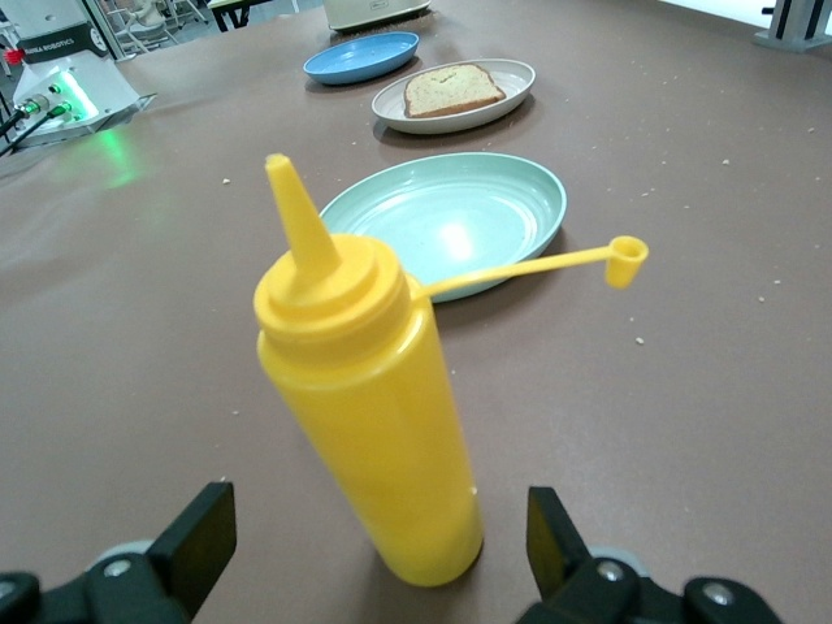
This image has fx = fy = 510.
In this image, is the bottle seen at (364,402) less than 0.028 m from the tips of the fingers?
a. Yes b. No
b. No
